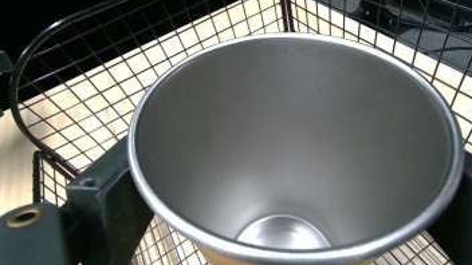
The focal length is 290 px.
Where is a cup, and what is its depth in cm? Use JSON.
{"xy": [297, 154], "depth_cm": 13.0}
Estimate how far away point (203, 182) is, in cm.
10.5
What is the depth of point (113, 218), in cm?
6.5
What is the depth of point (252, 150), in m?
0.127
